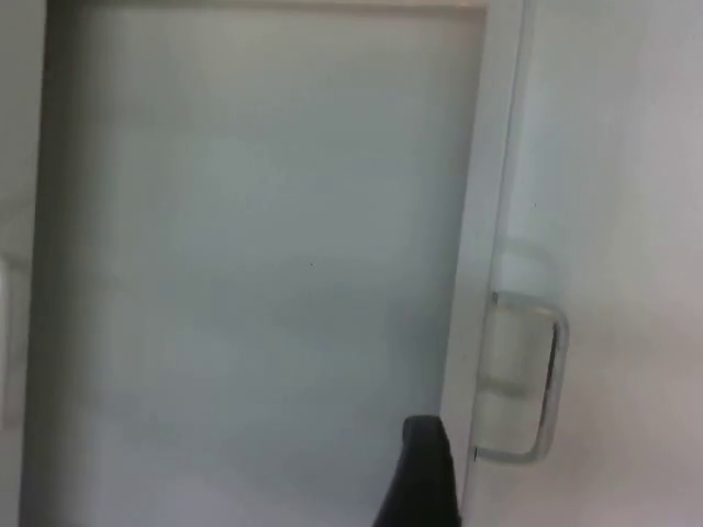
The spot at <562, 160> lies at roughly 28 centimeters from the camera.
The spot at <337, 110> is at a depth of 32 centimeters.
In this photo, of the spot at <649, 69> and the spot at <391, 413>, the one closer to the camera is the spot at <649, 69>.
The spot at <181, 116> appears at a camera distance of 34 centimeters.
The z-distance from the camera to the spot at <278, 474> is 34 centimeters.
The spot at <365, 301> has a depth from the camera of 32 centimeters.
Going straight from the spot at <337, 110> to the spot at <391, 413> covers 14 centimeters.
